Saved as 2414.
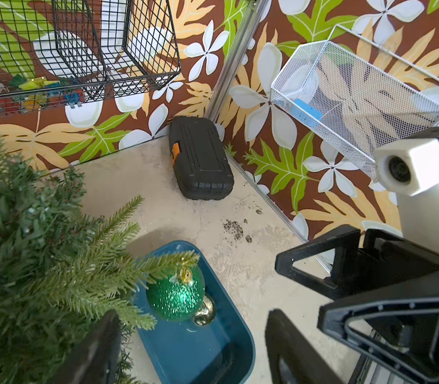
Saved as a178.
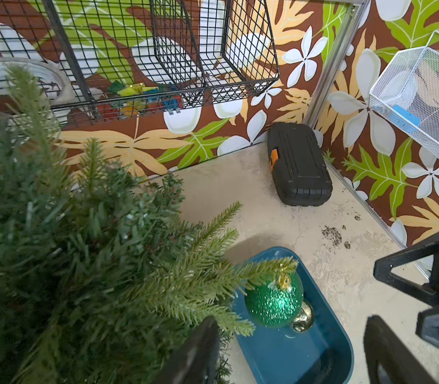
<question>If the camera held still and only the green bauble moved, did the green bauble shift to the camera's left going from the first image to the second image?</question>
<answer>no</answer>
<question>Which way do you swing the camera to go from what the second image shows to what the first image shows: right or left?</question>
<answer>right</answer>
